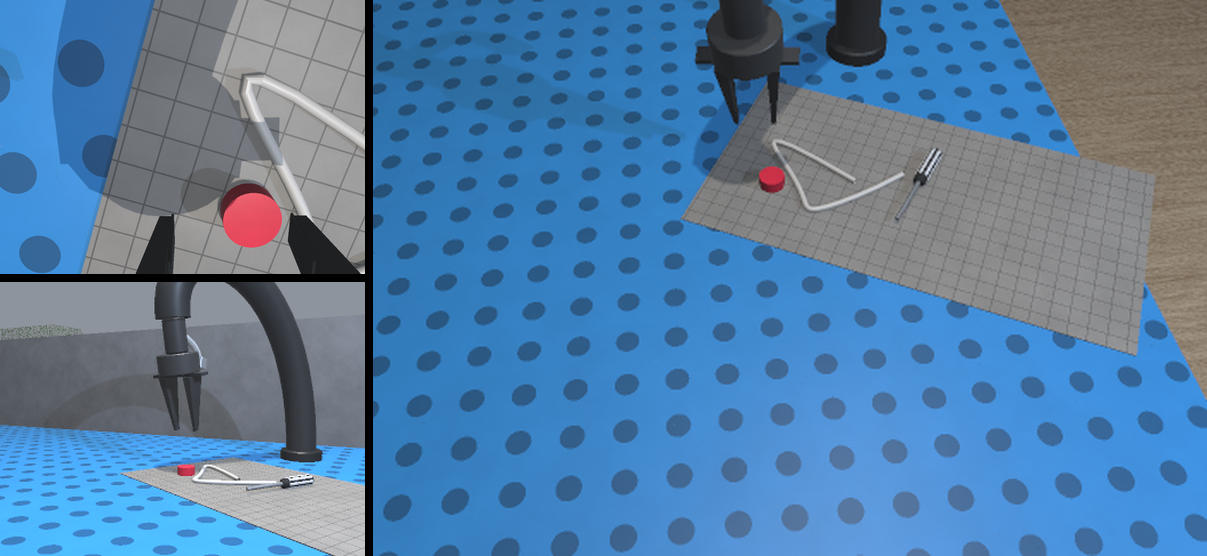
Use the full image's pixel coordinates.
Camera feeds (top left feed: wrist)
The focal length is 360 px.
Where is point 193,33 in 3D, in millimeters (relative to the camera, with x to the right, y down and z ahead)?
(6, -54, 185)

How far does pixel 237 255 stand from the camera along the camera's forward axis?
21.3cm

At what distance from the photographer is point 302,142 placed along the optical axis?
0.650ft

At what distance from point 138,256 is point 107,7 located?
141 millimetres

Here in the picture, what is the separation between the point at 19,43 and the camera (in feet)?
0.61

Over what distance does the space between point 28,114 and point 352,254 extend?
20.3cm

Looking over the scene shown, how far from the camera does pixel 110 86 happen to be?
19.2cm

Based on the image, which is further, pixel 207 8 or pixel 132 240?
pixel 132 240

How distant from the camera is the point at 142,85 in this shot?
7.52 inches

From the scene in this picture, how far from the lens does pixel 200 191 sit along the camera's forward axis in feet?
0.67

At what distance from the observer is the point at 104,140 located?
0.20 metres

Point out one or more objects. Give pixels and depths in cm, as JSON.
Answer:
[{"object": "cap", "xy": [250, 216], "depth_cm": 19.1}]

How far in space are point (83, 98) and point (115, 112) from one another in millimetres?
18

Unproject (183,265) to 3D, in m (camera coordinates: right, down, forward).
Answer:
(0.001, 0.076, 0.214)

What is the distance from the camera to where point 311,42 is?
0.19 m

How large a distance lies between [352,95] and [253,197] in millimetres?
76
